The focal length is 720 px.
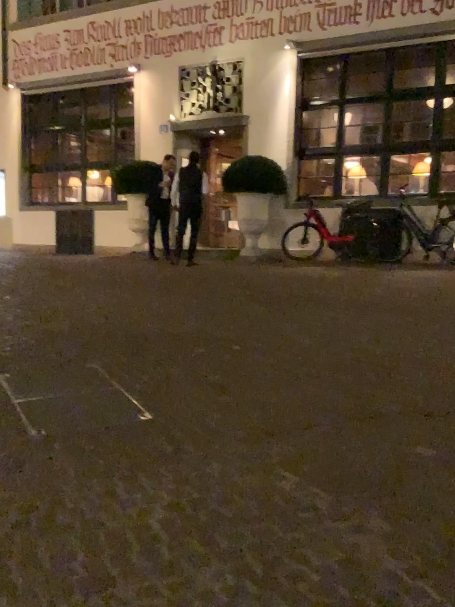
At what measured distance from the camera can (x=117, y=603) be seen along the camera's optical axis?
2.23m

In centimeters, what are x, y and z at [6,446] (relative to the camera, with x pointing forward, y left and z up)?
(354, 109, -71)

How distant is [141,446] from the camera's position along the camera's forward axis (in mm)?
3546

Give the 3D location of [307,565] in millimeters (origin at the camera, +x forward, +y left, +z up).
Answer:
(2442, -277, -905)

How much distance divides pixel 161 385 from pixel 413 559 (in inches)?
93.7

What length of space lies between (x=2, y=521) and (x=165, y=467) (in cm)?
79

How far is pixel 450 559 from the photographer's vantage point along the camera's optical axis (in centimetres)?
247

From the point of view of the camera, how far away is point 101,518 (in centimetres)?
279

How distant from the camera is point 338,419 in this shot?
3.94 meters

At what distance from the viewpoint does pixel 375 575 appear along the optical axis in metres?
2.38

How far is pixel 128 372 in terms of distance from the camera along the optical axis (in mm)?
4883

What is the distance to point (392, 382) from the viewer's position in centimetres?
460

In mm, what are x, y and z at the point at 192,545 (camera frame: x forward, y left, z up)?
(2581, 127, -877)

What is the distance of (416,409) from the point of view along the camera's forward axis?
408 cm
